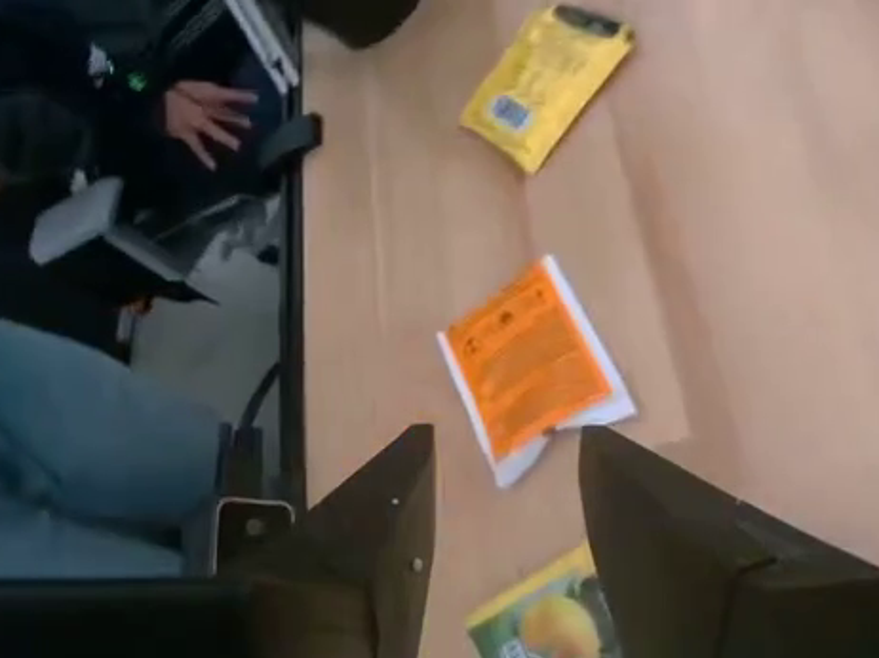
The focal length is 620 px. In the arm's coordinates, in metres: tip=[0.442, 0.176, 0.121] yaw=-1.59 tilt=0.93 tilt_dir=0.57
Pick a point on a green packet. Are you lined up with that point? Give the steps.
Green packet: at (543, 636)
Spot straight below the gripper: (713, 514)
Offset right in the image ≈ -0.065 m
Offset up in the image ≈ -0.039 m
Image right, in the arm's axes = (cos(yaw), sin(yaw)) = (cos(-1.59), sin(-1.59)) = (-0.019, -1.000)
Image up, in the arm's axes = (-sin(yaw), cos(yaw)) = (1.000, -0.019)
Move = offset right × image right + offset up × image up = -0.065 × (-0.019, -1.000) + (-0.039) × (1.000, -0.019) = (-0.038, 0.066) m
Target = tip + move = (0.442, 0.176) + (-0.038, 0.066) = (0.404, 0.242) m
Length of the move = √((-0.038)² + 0.066²) = 0.076 m
Lined up (within 0.02 m)? 0.076 ≥ 0.02, so no
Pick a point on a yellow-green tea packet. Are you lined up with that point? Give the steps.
Yellow-green tea packet: at (564, 56)
Spot straight below the gripper: (713, 514)
Offset right in the image ≈ -0.035 m
Offset up in the image ≈ 0.208 m
Image right, in the arm's axes = (cos(yaw), sin(yaw)) = (cos(-1.59), sin(-1.59)) = (-0.019, -1.000)
Image up, in the arm's axes = (-sin(yaw), cos(yaw)) = (1.000, -0.019)
Move = offset right × image right + offset up × image up = -0.035 × (-0.019, -1.000) + 0.208 × (1.000, -0.019) = (0.209, 0.031) m
Target = tip + move = (0.442, 0.176) + (0.209, 0.031) = (0.651, 0.207) m
Length of the move = √(0.209² + 0.031²) = 0.211 m
Lined up (within 0.02 m)? 0.211 ≥ 0.02, so no
